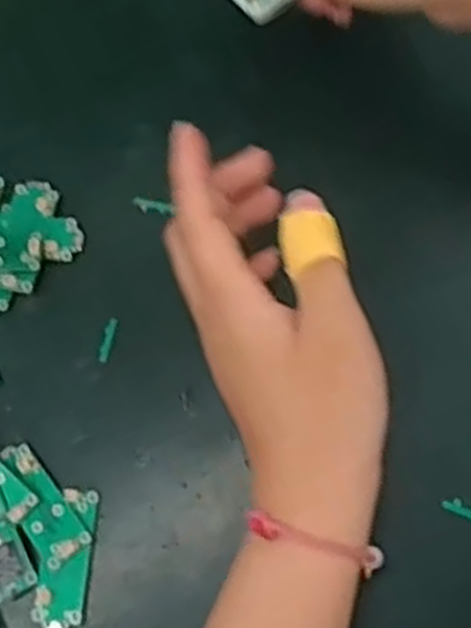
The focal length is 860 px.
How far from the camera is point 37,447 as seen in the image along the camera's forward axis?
37.0 cm

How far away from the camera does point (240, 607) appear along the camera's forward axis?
0.300 metres

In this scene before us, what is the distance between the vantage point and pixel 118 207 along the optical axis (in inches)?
15.61

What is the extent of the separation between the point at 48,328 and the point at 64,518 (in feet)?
0.266

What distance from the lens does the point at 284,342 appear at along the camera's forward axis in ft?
0.959

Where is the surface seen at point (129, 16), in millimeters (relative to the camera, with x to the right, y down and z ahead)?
(-53, -149, 423)

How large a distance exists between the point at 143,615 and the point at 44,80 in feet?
0.810

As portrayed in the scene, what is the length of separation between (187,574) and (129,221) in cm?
15.2

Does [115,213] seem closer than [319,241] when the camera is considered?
No

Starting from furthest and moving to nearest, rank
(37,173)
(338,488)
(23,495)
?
1. (37,173)
2. (23,495)
3. (338,488)

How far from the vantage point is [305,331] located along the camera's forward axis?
29.4cm

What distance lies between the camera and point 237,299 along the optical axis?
301mm

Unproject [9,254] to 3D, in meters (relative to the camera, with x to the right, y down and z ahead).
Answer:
(-0.097, -0.027, 0.380)

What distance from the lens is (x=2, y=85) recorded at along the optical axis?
0.421 meters

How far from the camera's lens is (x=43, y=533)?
35.7 cm

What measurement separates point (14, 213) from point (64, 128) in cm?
5.1

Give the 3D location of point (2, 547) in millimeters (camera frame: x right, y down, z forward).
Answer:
(-89, 89, 352)

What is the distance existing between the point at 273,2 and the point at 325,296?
134mm

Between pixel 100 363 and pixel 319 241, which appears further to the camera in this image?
pixel 100 363

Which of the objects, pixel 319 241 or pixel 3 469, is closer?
pixel 319 241

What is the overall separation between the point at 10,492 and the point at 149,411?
6.2 cm

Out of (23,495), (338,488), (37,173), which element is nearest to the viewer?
(338,488)

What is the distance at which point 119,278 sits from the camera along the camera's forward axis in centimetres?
38.8
